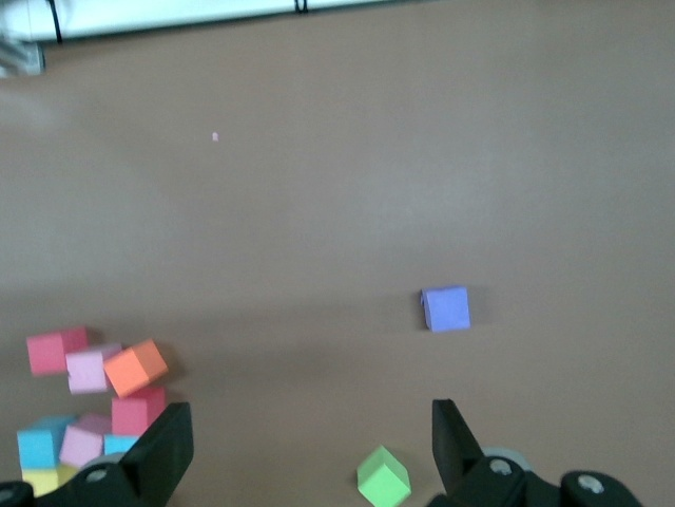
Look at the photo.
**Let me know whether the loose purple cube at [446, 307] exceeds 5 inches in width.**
No

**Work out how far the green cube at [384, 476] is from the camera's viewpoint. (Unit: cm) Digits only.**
63.4

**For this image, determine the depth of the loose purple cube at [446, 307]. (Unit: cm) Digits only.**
62.0

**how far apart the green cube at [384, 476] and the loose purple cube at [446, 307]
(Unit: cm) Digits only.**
28.2

